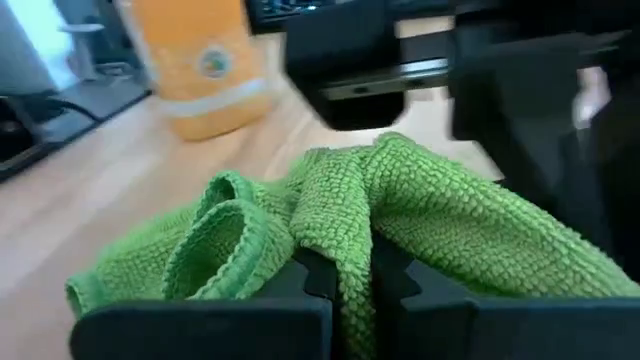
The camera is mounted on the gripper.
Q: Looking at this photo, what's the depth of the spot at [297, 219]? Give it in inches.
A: Roughly 3.5 in
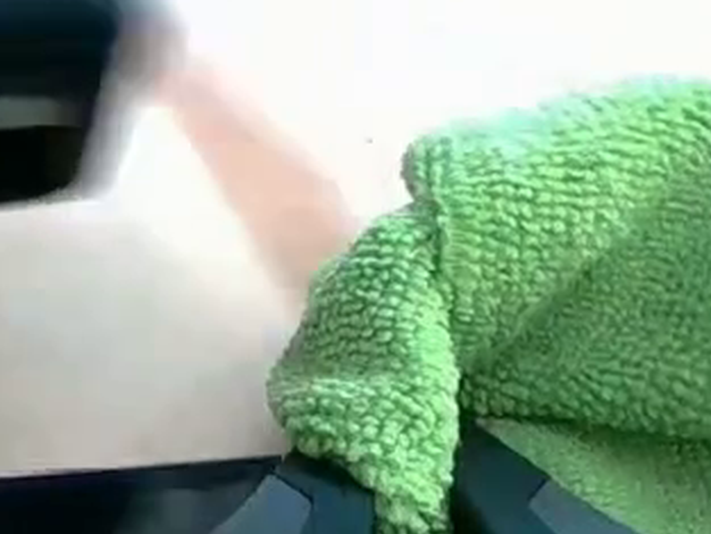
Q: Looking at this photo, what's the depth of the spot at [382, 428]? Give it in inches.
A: Roughly 3.1 in
